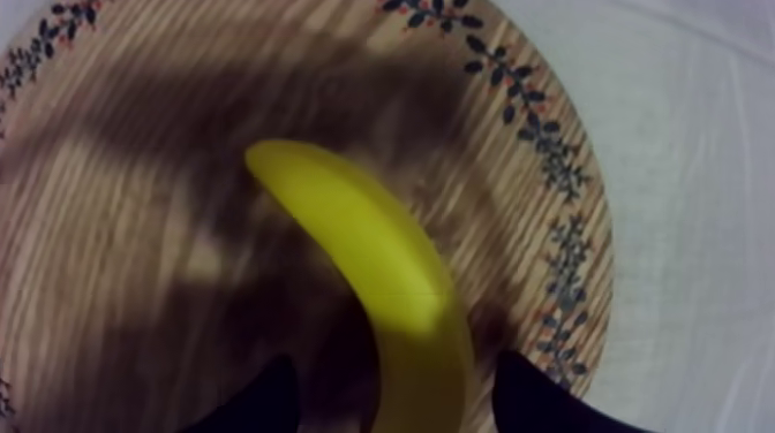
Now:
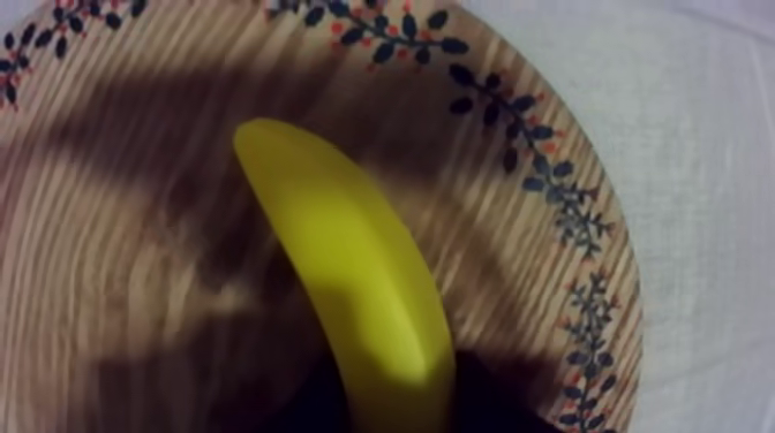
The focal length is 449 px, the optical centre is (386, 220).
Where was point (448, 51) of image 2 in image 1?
[466, 25]
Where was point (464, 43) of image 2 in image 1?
[480, 20]
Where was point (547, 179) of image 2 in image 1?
[537, 132]
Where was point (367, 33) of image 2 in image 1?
[404, 4]
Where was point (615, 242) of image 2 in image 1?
[592, 192]
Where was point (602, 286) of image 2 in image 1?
[579, 228]
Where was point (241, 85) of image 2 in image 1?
[298, 32]
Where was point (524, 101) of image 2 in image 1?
[523, 70]
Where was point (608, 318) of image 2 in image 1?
[583, 257]
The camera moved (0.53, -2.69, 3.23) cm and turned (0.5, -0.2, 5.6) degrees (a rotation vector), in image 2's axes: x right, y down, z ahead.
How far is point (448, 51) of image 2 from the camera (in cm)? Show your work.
Same point in image 1: (466, 25)
Lens distortion: too large to triangulate
Depth by eye ≈ 14.1 cm
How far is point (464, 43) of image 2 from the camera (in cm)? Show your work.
Same point in image 1: (480, 20)
Lens distortion: too large to triangulate
Depth by eye ≈ 14.1 cm
